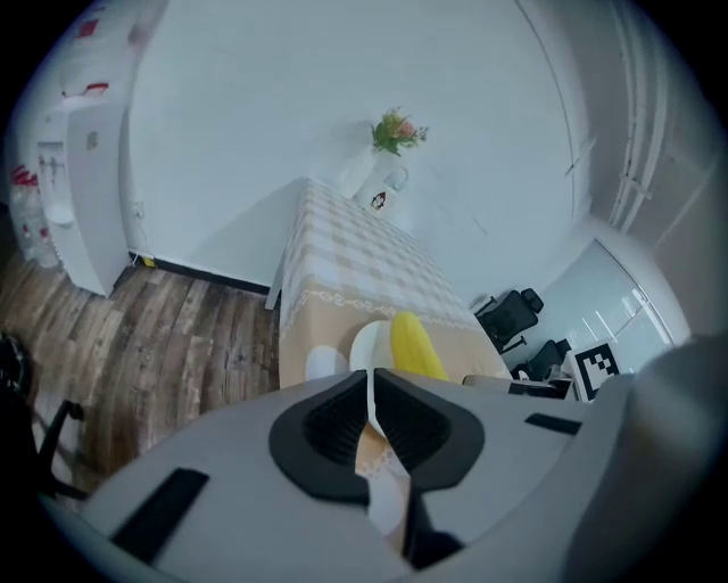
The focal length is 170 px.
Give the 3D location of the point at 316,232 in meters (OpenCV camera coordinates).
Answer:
(-0.093, -0.099, 0.307)

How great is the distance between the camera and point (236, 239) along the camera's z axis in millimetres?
666

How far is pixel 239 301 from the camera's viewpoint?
80.2 centimetres

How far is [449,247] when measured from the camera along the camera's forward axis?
1.008m

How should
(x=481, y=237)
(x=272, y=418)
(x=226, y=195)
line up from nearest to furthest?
(x=272, y=418) → (x=226, y=195) → (x=481, y=237)

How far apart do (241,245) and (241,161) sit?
1.231 feet

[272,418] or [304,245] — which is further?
[304,245]

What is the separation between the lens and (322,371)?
14.8 centimetres

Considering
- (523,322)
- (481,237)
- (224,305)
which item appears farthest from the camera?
(523,322)

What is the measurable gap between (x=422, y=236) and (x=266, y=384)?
105.4 cm

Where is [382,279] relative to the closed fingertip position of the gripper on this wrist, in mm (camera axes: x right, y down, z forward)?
(24, -65, 226)

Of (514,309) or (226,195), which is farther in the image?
(514,309)

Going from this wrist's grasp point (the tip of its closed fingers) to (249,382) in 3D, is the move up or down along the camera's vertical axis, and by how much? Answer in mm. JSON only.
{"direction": "down", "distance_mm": 349}

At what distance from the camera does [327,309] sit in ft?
0.665

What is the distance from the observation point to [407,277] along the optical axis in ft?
1.381

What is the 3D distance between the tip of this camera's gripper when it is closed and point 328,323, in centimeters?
9.5

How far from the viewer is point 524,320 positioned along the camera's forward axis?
4.624ft

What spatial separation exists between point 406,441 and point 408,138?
67.1cm

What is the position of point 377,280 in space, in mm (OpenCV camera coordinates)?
(20, -9, 318)

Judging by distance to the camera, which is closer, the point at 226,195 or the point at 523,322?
the point at 226,195

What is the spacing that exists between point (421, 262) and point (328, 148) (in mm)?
547

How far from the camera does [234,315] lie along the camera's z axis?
0.734 m

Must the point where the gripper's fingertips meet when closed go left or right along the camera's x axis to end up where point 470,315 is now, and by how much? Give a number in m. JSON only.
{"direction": "right", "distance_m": 0.345}

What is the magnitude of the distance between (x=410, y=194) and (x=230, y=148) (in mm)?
762

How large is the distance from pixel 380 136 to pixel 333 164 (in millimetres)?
207

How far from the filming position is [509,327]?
150.9 centimetres

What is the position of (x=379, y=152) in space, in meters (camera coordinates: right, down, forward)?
(0.046, -0.477, 0.522)
